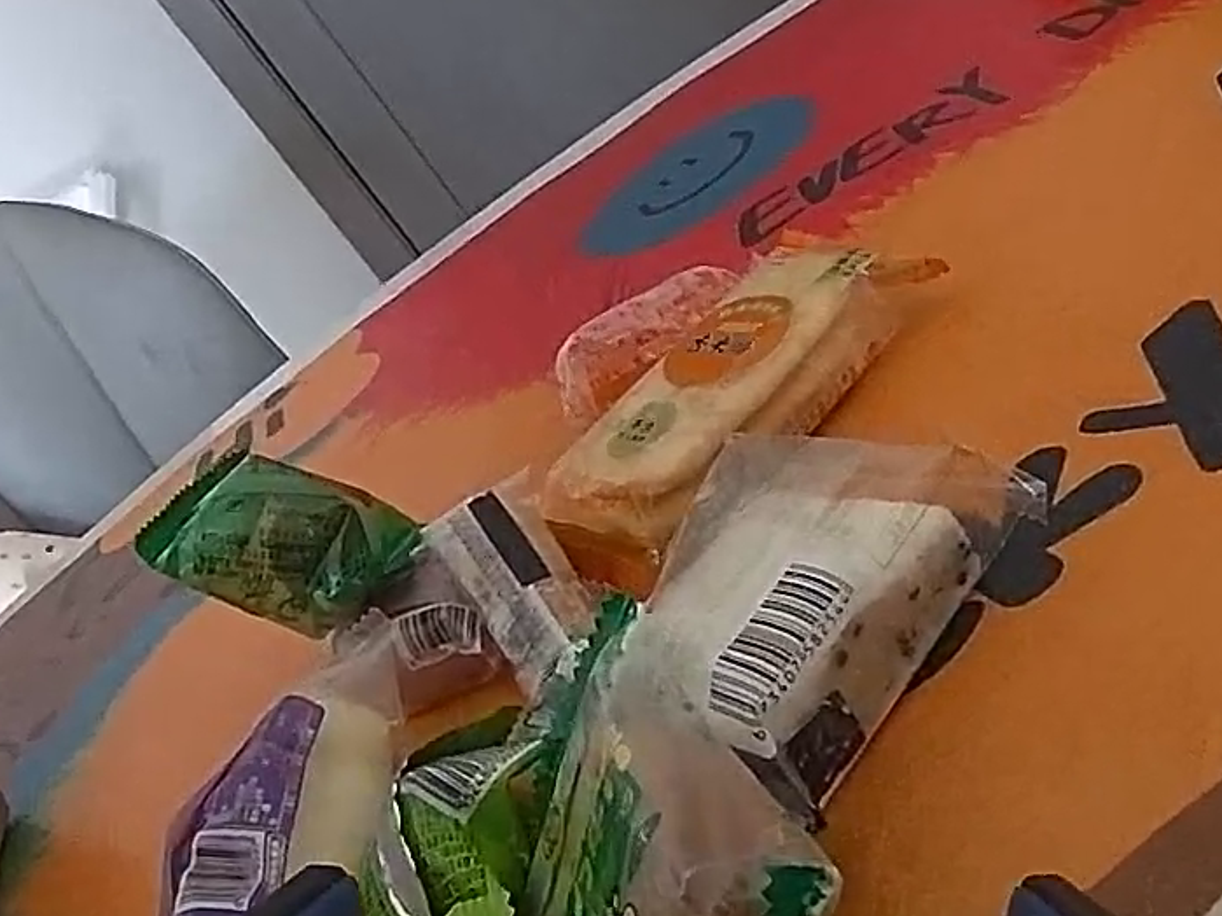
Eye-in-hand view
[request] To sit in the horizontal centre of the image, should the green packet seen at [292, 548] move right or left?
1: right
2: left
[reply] 1
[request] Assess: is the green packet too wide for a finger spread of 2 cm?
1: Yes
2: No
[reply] 1
